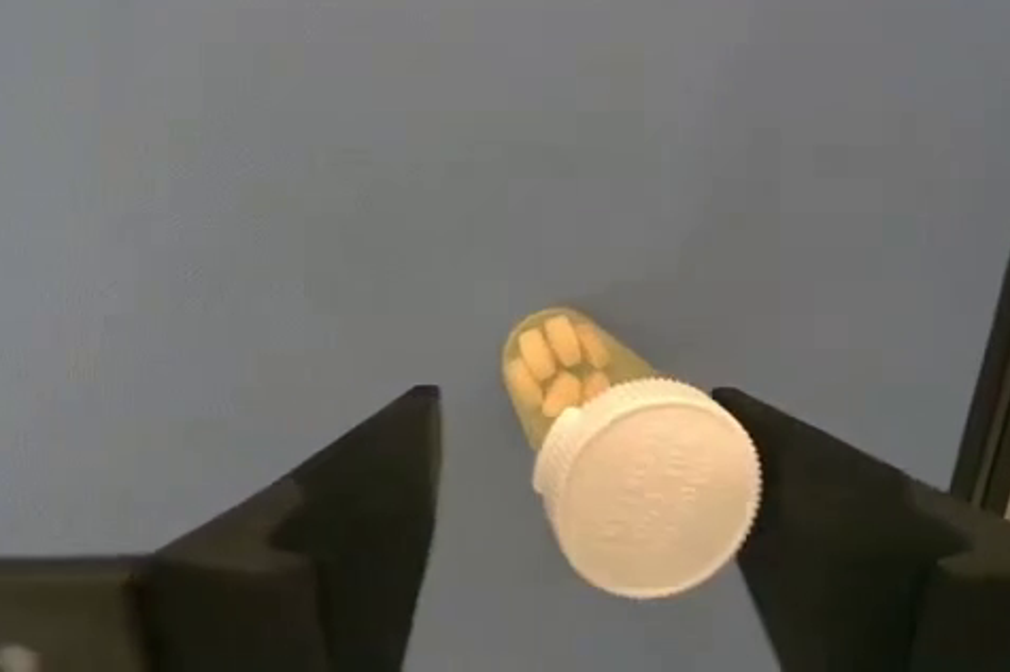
For the white cap, is its width over 4 centimeters?
nope

